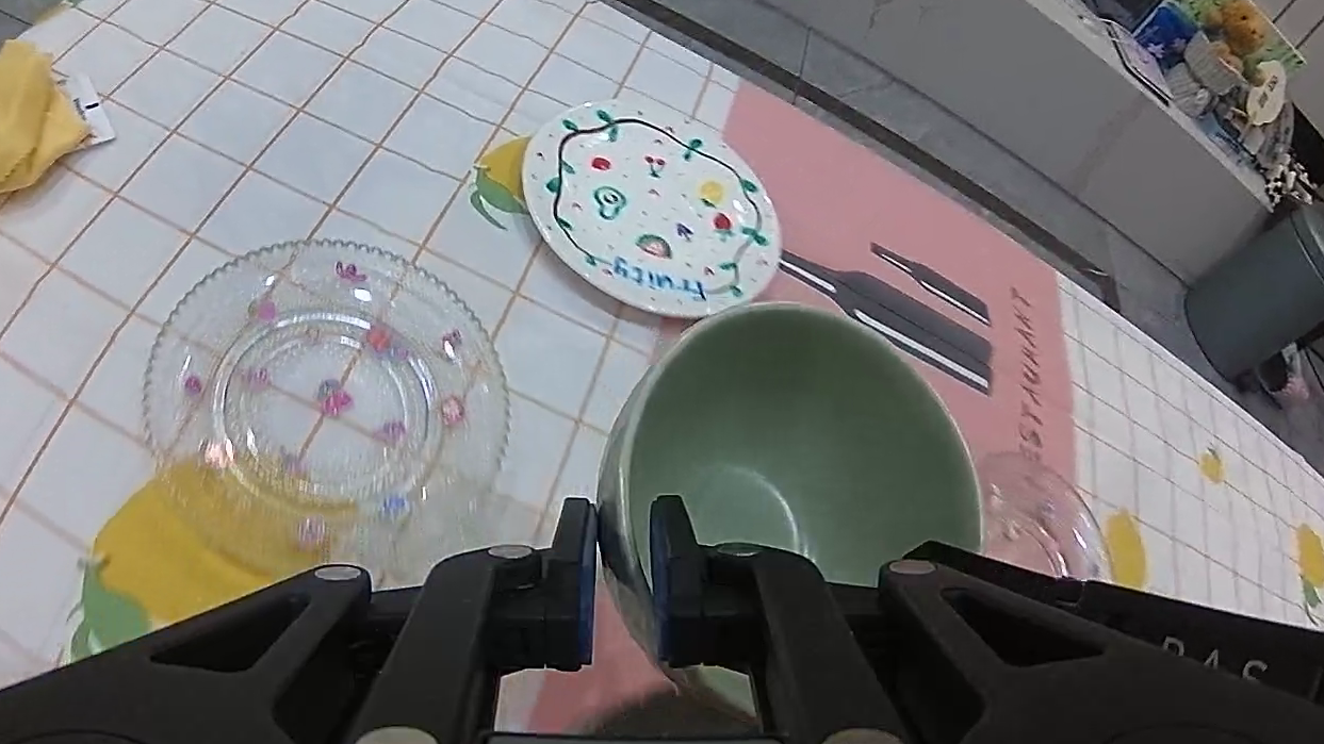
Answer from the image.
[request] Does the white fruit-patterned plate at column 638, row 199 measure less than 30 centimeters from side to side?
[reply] Yes.
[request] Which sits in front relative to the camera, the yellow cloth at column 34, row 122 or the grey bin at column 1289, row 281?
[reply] yellow cloth
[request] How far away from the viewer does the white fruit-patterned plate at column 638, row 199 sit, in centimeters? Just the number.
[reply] 42.0
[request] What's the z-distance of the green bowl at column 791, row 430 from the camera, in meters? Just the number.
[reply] 0.198
